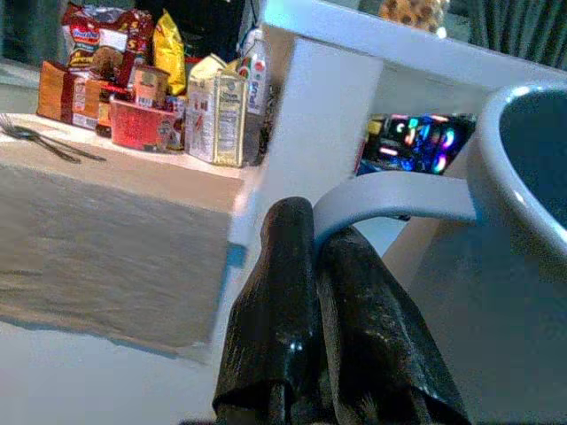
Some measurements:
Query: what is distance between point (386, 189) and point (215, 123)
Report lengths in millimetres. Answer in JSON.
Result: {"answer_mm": 676}
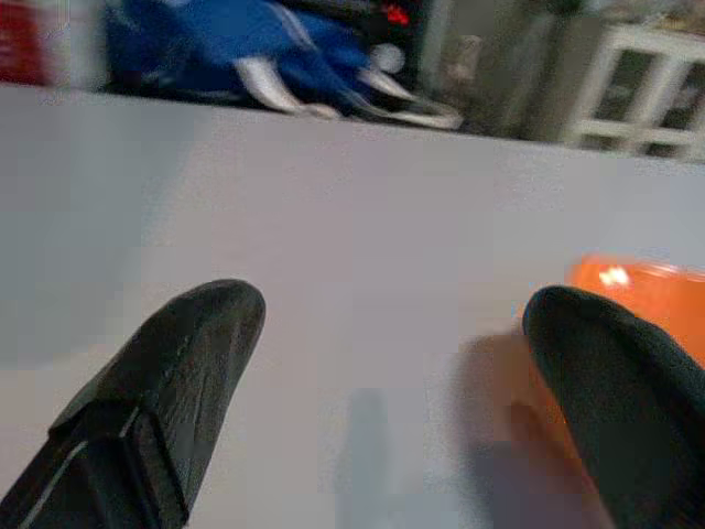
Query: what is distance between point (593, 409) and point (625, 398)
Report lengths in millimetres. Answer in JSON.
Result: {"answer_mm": 10}
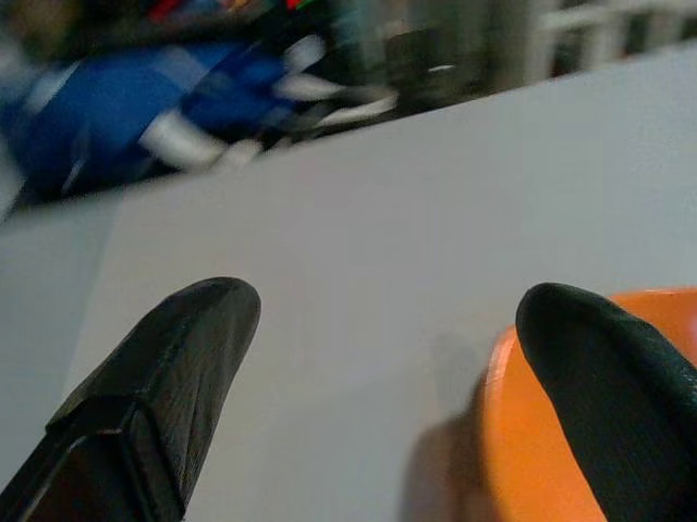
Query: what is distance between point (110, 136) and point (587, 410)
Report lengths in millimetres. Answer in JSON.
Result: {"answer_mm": 625}
